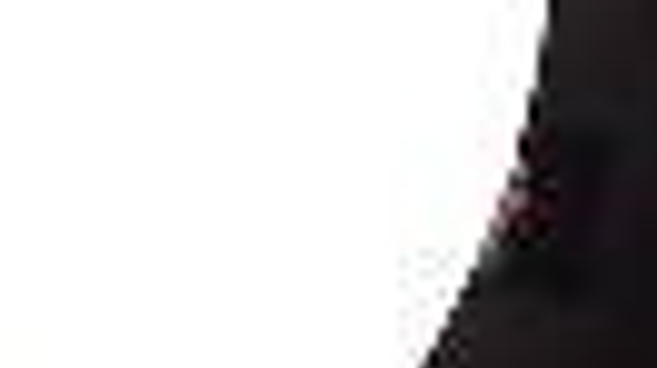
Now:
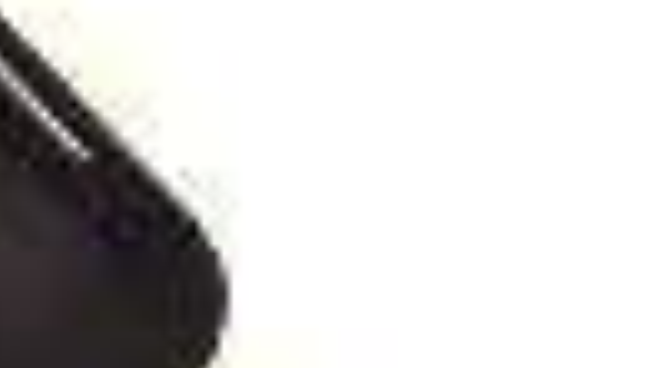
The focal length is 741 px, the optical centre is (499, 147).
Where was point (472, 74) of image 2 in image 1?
out of view
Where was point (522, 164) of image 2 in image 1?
out of view
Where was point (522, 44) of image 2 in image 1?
out of view
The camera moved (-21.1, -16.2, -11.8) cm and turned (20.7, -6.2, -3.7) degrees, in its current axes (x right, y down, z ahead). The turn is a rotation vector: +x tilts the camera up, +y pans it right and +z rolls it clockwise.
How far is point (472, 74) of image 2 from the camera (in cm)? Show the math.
Match in image 1: out of view, so can't triangulate
Estimated depth ~ 53.2 cm
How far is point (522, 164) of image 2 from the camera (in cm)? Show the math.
Match in image 1: out of view, so can't triangulate
Estimated depth ~ 53.5 cm
